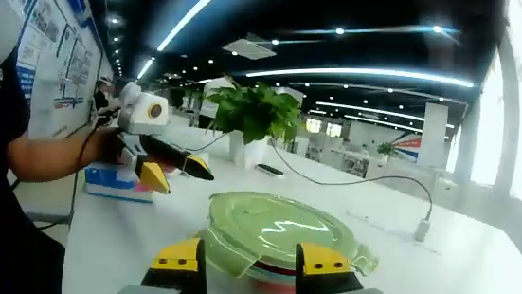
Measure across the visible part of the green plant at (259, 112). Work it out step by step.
True size: about 29.6 cm
Edge pixels: (216, 115), (299, 110)
Apparent size = sqrt((299 - 216)^2 + (115 - 110)^2) = 83 px
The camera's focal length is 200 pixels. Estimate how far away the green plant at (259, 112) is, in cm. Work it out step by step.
Distance = focal length * true size / apparent size = 200 * 29.6 / 83 = 71.3 cm
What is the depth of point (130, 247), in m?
0.19
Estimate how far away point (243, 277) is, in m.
0.20
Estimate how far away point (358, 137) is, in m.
5.14
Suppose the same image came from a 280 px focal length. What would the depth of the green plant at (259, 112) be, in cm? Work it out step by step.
Distance = focal length * true size / apparent size = 280 * 29.6 / 83 = 99.9 cm
